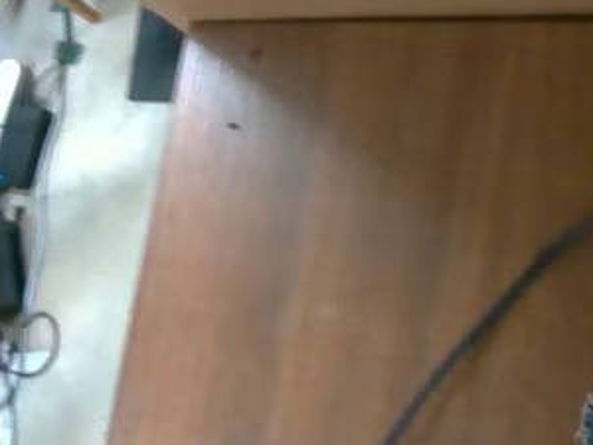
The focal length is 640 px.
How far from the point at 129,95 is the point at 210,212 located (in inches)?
43.17

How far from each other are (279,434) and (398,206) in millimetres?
132

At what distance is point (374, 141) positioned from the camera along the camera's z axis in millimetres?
342

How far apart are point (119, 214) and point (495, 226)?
3.789ft

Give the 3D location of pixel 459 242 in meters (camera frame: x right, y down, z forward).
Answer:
(0.081, 0.009, 0.318)

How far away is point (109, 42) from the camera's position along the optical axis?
1440 mm

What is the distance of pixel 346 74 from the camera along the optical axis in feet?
1.165

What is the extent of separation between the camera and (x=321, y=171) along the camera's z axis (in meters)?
0.352

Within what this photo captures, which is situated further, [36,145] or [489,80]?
[36,145]

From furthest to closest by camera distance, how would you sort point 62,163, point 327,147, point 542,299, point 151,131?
1. point 62,163
2. point 151,131
3. point 327,147
4. point 542,299

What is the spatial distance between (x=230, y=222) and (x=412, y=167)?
0.357 feet

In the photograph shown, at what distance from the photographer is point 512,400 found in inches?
11.79

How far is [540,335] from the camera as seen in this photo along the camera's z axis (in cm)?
30.0

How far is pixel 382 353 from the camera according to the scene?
0.324 metres

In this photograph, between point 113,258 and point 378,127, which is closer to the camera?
point 378,127

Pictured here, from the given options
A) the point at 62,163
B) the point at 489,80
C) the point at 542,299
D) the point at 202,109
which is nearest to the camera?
the point at 542,299

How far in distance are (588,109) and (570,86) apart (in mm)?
15

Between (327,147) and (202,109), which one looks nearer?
(327,147)

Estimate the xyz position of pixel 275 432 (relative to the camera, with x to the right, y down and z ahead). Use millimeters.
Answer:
(-11, 108, 339)

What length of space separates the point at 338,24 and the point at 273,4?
4.1 centimetres

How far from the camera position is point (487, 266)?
0.312m

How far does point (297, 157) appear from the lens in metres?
0.359

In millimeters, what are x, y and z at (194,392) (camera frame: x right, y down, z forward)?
(-56, 94, 364)
